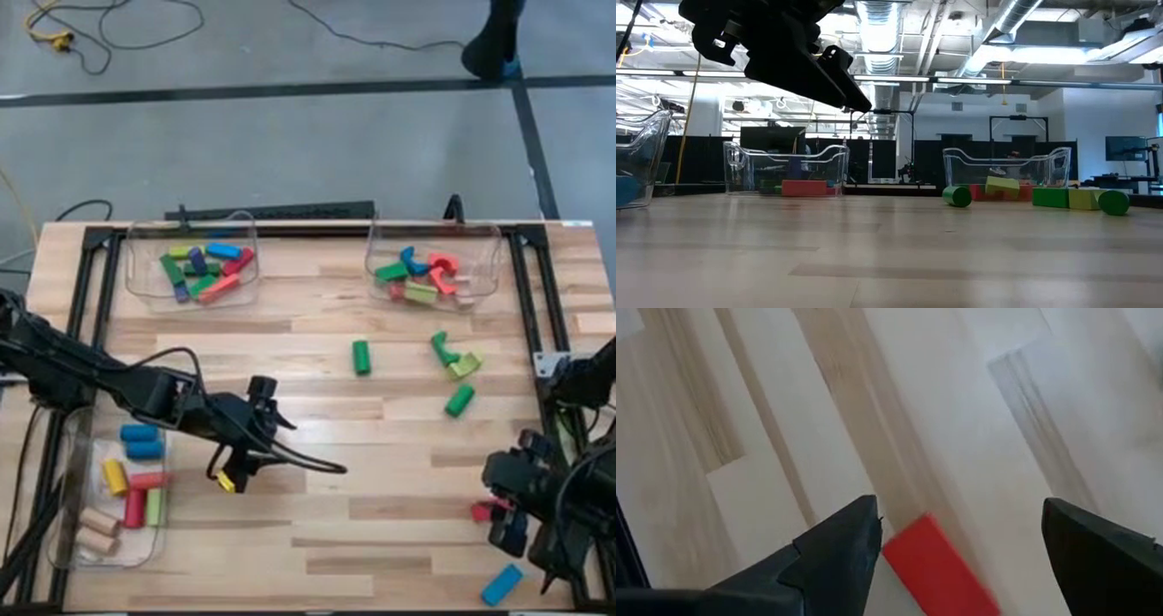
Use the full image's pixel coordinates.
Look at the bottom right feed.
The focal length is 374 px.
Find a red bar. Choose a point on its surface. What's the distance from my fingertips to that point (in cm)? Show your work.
Where the fingertips would meet: at (964, 511), depth ≈ 10.9 cm
Red bar: at (939, 579), depth ≈ 17.8 cm
Ahead = object depth - fingertip depth = 17.8 - 10.9 = 6.9 cm
Right of the fingertips ≈ -0.5 cm
Down from the fingertips ≈ 4.4 cm
Distance = √(ahead² + right² + down²) = √(6.9² + (-0.5)² + 4.4²) = 8.2 cm
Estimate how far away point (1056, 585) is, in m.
0.204
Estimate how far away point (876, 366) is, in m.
0.219
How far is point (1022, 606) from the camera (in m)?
0.204
